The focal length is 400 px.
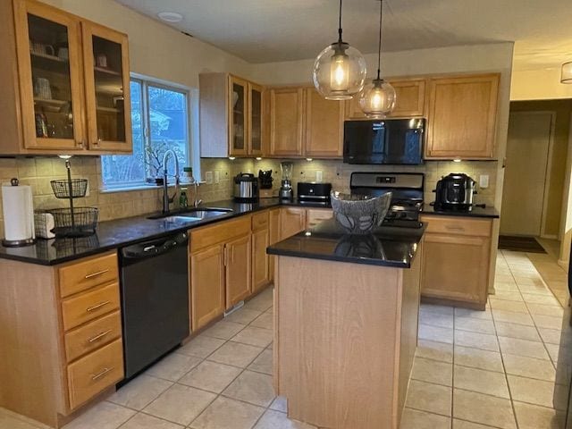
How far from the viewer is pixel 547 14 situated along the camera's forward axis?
2982mm

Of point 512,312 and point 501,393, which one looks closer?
point 501,393

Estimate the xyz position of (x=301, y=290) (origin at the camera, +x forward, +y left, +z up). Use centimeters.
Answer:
(201, -8, -38)

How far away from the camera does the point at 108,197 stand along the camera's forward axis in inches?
115

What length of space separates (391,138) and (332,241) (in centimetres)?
218

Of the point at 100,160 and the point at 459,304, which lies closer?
the point at 100,160

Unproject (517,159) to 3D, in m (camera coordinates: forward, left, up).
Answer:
(7.02, -4.06, 0.97)

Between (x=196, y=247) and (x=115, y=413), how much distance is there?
44.9 inches

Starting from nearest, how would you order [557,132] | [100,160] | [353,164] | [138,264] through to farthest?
[138,264] < [100,160] < [353,164] < [557,132]

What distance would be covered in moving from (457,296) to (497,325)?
0.44 m

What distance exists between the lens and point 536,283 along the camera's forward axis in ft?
14.6

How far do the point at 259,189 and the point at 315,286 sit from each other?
266 centimetres

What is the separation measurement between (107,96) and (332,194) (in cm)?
155

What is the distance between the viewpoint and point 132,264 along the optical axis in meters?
2.30

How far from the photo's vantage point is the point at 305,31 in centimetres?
346

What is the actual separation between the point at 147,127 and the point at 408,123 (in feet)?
8.00

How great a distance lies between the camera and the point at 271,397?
7.55ft

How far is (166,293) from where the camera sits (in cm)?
260

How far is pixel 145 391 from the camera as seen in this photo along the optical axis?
7.70 feet

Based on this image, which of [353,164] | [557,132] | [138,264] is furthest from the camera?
[557,132]

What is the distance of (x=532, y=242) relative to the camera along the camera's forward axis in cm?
659

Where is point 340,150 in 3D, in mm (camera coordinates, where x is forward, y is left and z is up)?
(4297, -592, 688)

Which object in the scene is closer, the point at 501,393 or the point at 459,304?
the point at 501,393
